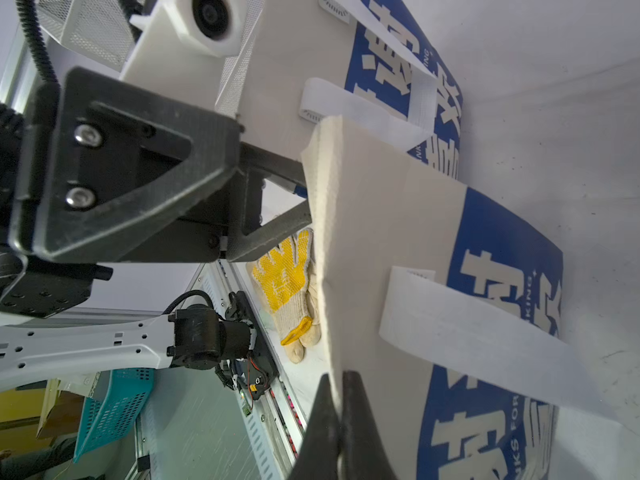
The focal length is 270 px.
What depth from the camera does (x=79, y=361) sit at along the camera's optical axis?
1.224ft

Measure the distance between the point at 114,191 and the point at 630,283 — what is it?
35.2 cm

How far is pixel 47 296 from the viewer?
211 mm

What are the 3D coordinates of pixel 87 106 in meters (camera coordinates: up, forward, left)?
(0.043, 0.097, 0.080)

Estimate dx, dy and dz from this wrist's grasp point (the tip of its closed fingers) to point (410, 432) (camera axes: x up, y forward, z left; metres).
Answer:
(-0.024, 0.013, -0.030)

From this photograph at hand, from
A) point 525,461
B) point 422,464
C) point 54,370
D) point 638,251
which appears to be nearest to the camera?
point 422,464

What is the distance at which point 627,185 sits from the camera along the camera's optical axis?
0.713 feet

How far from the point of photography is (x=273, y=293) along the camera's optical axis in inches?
19.78

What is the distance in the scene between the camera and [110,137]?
103mm

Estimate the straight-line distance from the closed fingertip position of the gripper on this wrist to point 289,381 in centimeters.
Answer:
39.7

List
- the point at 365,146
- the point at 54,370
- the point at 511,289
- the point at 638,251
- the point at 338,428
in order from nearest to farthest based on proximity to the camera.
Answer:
the point at 338,428, the point at 365,146, the point at 511,289, the point at 638,251, the point at 54,370

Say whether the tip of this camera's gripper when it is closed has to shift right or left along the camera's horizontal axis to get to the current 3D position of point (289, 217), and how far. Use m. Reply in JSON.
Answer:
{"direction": "left", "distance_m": 0.022}

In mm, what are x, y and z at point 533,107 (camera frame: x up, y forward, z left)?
(139, 282, -240)

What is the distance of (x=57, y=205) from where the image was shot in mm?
96

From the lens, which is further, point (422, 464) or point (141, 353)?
point (141, 353)

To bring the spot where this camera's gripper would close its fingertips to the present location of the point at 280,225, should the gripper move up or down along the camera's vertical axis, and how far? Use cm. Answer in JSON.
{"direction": "up", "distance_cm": 5.6}

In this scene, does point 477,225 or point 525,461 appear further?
point 525,461

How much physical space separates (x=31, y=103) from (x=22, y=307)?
174 millimetres

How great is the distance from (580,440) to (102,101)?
37.0 cm

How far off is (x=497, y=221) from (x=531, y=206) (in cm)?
17.5

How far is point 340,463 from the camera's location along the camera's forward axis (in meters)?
0.064

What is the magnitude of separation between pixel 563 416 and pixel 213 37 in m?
0.364

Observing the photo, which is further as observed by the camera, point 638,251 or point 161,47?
point 638,251

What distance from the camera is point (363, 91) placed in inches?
9.02

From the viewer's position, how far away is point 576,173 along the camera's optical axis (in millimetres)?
244

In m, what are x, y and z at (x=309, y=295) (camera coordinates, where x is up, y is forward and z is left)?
(-0.084, 0.447, 0.016)

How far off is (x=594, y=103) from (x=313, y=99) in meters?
0.281
